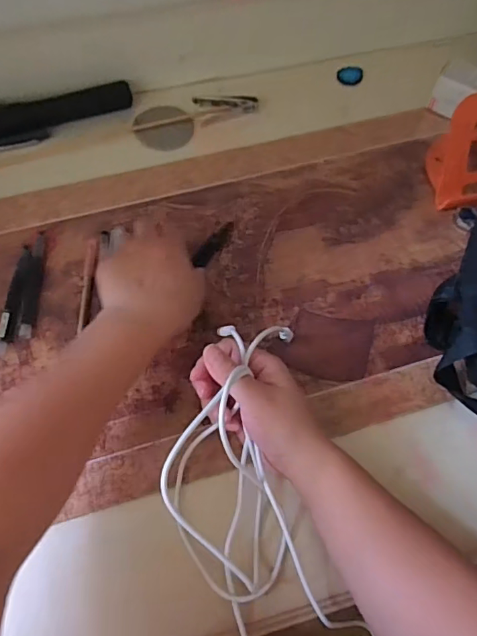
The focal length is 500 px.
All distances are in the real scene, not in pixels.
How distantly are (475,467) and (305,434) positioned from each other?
176 mm

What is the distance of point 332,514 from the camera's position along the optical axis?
0.35 metres

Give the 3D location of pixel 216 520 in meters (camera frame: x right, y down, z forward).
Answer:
(-0.018, 0.166, 0.398)

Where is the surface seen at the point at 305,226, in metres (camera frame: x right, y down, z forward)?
(0.070, -0.093, 0.529)

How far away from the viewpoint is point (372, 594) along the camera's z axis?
0.33 metres

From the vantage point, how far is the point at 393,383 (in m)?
0.45

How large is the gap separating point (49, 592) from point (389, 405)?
0.31m

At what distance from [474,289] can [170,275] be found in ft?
0.83

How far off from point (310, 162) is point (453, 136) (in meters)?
0.15

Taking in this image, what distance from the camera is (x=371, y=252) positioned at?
0.52 metres

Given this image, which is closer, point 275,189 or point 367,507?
point 367,507

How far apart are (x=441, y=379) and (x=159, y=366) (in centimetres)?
24.7

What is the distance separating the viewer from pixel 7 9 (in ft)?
1.82

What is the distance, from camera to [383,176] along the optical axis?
566 millimetres

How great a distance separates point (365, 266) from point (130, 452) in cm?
28.8

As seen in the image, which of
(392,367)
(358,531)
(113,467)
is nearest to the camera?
(358,531)

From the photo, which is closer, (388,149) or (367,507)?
(367,507)

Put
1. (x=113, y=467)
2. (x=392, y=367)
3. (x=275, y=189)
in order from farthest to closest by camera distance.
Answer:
(x=275, y=189) > (x=392, y=367) > (x=113, y=467)

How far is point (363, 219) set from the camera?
53.3 centimetres

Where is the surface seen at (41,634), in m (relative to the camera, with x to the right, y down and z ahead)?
(-0.145, 0.233, 0.353)

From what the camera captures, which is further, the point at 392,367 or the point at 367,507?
the point at 392,367

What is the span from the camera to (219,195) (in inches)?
21.64

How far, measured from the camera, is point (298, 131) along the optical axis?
61.6cm
